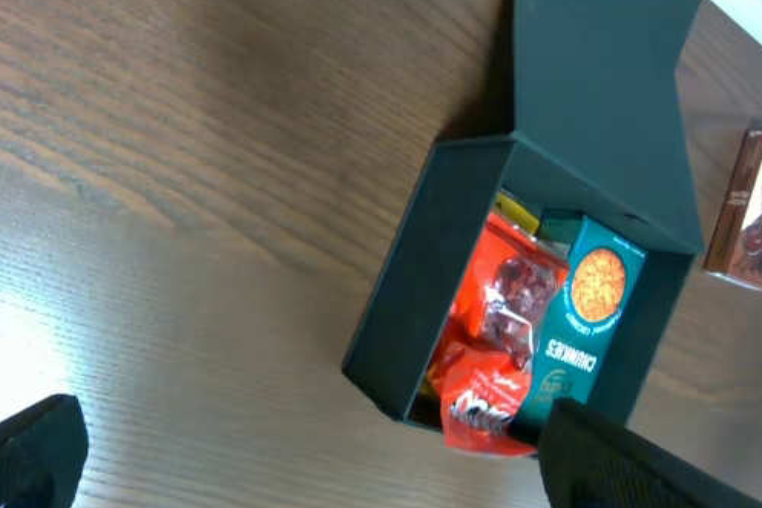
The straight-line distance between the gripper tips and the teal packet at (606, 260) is 363 millimetres.
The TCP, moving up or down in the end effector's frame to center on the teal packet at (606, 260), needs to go 103 millimetres down.
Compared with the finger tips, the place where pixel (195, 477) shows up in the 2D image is lower.
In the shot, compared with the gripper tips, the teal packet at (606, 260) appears higher.
